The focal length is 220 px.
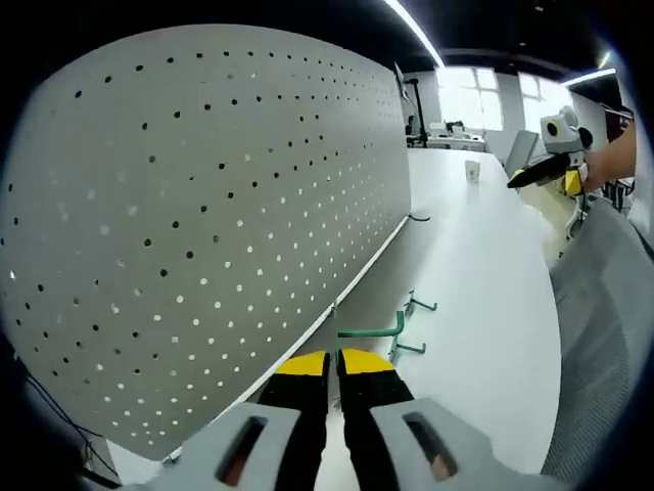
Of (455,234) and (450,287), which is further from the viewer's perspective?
(455,234)

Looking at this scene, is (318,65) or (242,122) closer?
(242,122)

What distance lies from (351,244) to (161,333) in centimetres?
27.1

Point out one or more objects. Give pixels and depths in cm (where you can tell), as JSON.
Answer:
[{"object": "white tabletop", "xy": [491, 266], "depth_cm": 31.3}, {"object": "small white cup", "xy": [471, 170], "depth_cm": 69.3}, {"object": "green metal hook assembly", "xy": [367, 333]}]

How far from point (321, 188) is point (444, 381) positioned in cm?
26.3

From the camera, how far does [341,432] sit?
6.27 inches

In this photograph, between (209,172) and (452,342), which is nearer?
(209,172)

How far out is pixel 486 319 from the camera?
0.753ft

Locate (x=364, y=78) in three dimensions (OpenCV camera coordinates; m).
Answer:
(0.056, -0.284, 0.271)

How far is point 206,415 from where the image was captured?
157mm

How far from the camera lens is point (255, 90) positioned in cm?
14.7

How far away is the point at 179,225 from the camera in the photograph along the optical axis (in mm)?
129

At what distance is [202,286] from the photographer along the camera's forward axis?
0.500 feet

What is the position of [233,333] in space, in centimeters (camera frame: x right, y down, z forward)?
(-9.4, 8.1, 18.3)

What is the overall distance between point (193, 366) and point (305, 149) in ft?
0.802

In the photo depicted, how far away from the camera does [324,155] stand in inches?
9.41

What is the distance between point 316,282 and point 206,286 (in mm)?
145

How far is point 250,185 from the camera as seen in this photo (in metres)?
0.173
